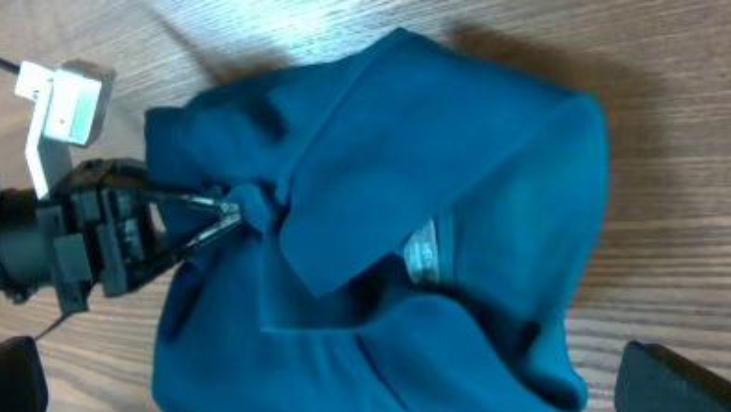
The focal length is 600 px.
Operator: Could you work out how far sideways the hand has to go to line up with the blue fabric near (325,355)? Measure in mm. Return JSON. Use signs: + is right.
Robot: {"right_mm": -11}
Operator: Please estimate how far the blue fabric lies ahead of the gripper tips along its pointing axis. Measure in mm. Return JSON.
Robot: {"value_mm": 179}
